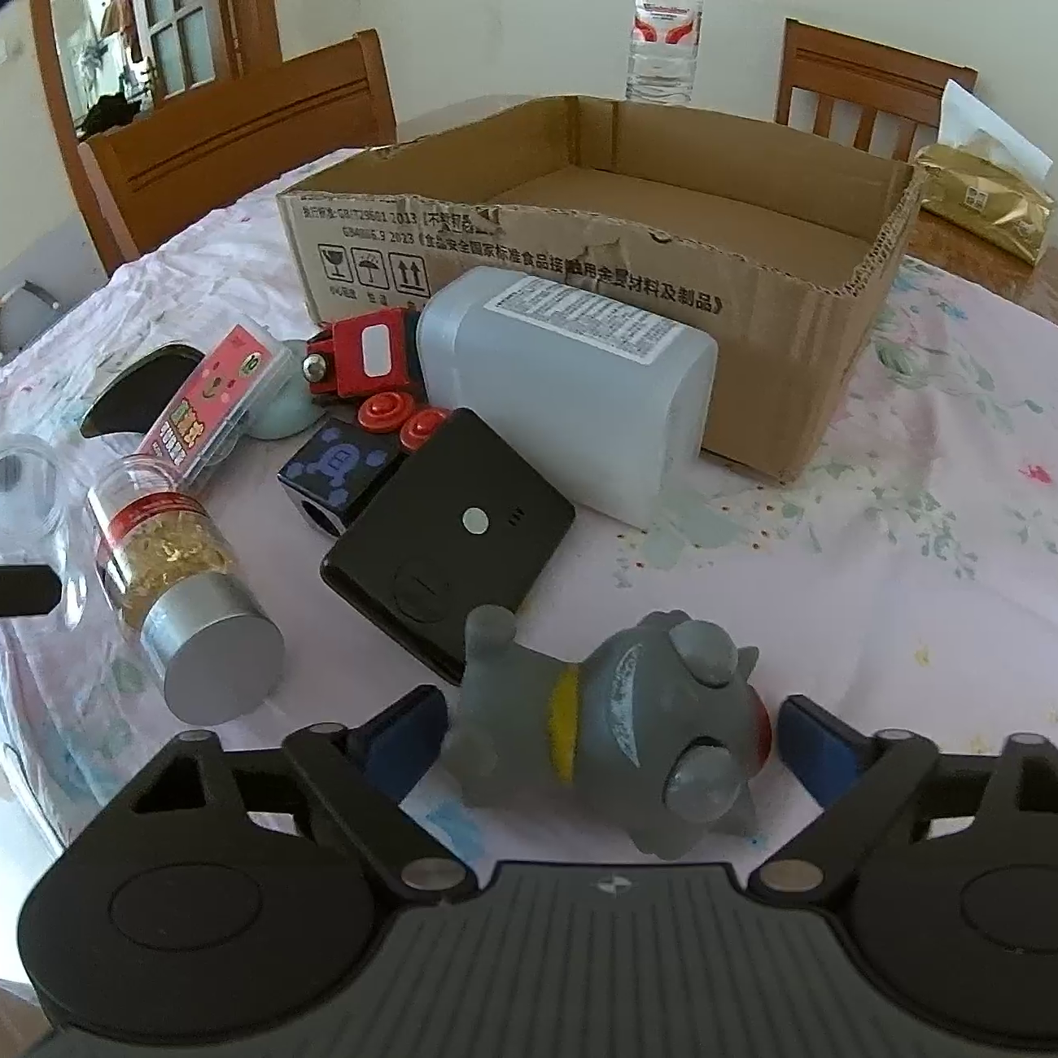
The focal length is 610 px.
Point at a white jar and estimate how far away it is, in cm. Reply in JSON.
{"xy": [595, 387], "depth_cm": 15.4}
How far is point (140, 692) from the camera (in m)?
0.150
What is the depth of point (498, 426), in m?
0.178
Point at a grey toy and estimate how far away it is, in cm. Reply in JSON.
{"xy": [658, 729], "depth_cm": 10.8}
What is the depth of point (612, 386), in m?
0.152
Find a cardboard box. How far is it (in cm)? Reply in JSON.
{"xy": [767, 237], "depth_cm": 31.0}
